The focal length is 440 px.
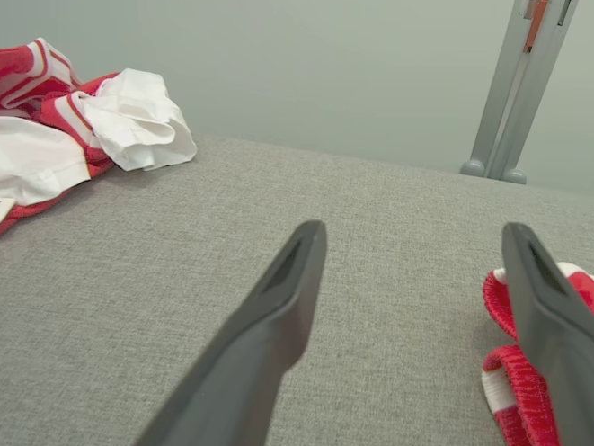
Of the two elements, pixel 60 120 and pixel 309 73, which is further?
pixel 309 73

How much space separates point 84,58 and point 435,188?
60.6 cm

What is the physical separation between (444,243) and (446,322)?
7.1 cm

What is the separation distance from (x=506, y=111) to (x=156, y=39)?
0.527m

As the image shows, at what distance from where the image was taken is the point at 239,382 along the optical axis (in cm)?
7.1

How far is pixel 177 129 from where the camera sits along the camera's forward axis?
35.1 centimetres

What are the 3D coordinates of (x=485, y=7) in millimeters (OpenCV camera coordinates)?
(250, -292, 541)

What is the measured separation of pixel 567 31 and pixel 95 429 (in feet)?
2.134

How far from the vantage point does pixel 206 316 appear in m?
0.237

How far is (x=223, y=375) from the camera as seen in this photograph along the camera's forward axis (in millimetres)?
71

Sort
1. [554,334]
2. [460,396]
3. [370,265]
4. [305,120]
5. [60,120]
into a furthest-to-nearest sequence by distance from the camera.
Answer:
[305,120], [60,120], [370,265], [460,396], [554,334]

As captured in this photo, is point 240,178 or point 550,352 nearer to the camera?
point 550,352

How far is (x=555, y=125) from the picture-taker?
0.600 m

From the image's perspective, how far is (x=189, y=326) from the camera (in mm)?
232

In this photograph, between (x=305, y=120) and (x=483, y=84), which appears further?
(x=305, y=120)

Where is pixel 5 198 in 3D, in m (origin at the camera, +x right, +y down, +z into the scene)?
(-0.168, -0.015, 0.297)

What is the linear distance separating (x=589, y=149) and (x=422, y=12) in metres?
0.339

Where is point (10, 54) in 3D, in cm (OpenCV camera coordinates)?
(-18.0, -10.8, 31.7)

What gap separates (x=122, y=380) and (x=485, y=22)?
1.920ft

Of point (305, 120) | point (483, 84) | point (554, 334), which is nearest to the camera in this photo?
point (554, 334)

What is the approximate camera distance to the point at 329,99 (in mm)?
673

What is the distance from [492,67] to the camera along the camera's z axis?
58.3 centimetres

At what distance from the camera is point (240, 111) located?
719 mm
